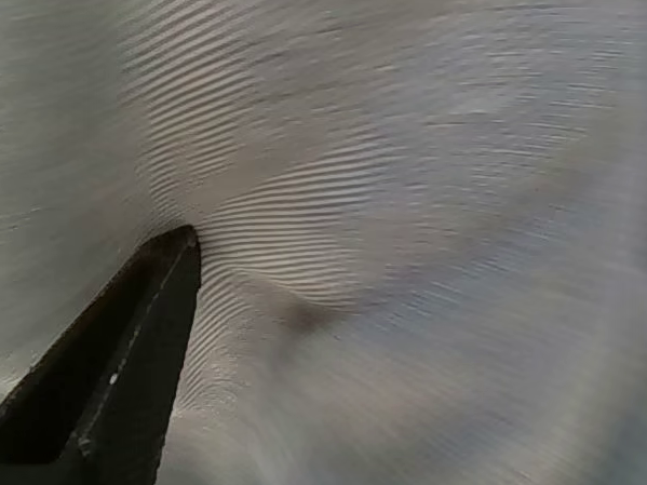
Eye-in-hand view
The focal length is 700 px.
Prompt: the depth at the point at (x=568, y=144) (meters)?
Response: 0.112

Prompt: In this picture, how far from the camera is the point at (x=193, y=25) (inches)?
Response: 4.2

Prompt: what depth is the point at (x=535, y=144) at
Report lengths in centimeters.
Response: 11.2

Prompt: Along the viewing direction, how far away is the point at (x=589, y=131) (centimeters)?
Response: 11.1

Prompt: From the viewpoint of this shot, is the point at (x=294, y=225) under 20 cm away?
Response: yes

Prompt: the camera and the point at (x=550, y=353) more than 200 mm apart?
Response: no

